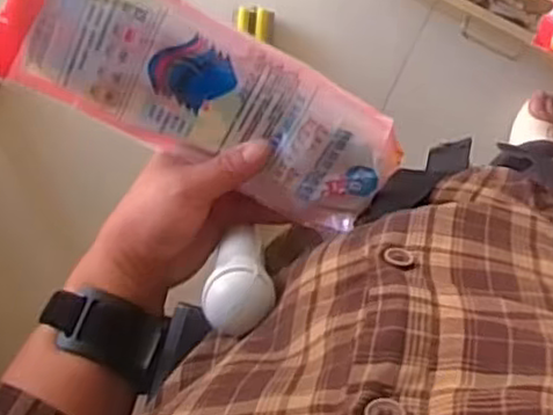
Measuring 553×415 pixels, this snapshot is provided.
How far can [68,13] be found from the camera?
1.373 ft

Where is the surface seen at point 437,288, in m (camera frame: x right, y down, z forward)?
(0.064, 0.031, 0.299)

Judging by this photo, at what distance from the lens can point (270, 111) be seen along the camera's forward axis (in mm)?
427

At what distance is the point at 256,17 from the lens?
1.256 metres

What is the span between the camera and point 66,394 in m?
0.417

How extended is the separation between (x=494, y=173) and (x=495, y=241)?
0.453 ft

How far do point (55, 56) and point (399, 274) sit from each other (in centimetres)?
24.0

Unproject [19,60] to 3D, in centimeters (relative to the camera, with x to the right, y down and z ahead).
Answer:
(-14.2, -8.2, 43.9)

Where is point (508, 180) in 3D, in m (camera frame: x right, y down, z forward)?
(0.140, -0.017, 0.454)

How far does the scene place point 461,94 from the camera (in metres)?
1.270

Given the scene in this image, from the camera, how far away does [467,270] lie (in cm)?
31.6

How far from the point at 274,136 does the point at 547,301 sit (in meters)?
0.195

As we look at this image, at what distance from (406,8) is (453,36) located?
0.765 ft

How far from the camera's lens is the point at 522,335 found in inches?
10.16

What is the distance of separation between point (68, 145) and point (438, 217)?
48.51 inches

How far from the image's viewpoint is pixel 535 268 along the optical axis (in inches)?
12.46

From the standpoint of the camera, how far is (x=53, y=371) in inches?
16.51
